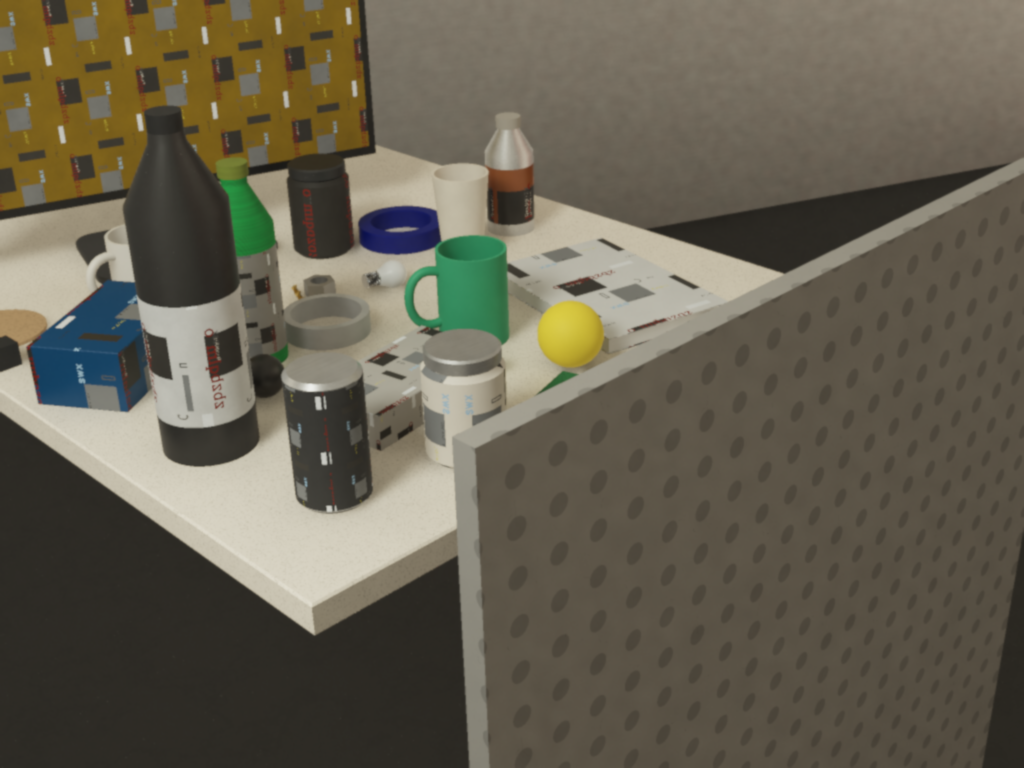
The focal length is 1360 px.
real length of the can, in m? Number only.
0.13
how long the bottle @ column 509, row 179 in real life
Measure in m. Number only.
0.15
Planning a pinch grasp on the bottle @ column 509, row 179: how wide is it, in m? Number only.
0.06
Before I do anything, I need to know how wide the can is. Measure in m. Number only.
0.06
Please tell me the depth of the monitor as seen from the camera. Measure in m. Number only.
1.59
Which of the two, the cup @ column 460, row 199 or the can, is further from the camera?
cup
